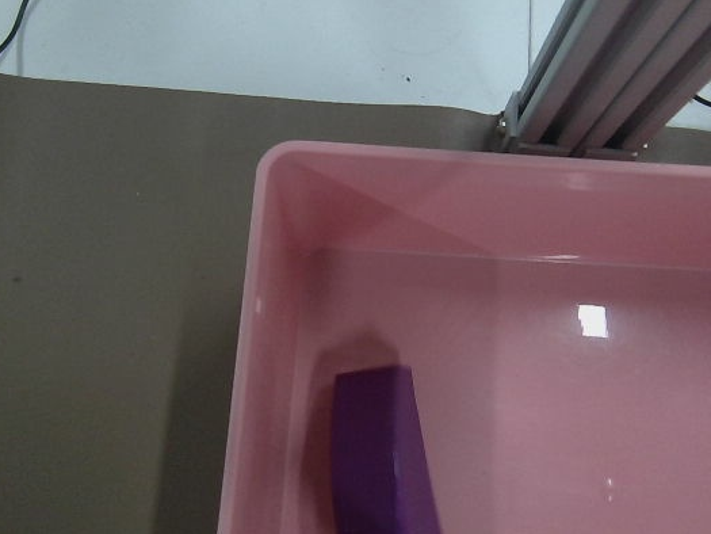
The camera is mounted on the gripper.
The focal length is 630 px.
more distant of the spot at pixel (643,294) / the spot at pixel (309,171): the spot at pixel (643,294)
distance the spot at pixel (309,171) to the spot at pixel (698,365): 0.217 m
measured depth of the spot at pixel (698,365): 0.313 m
